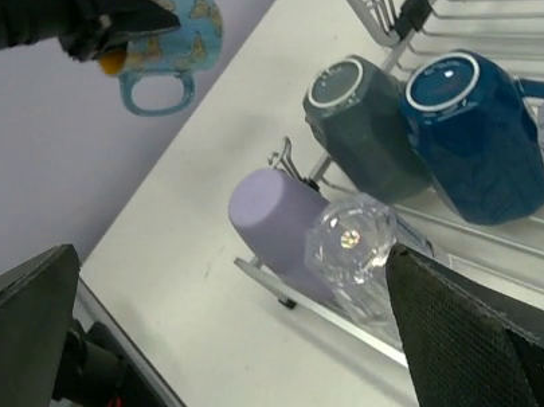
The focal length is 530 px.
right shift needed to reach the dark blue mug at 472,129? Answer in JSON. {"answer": true}
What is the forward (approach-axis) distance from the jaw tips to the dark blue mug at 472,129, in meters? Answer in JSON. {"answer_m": 0.143}
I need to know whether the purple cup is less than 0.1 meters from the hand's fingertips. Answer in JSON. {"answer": false}
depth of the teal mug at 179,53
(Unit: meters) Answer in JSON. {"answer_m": 0.522}
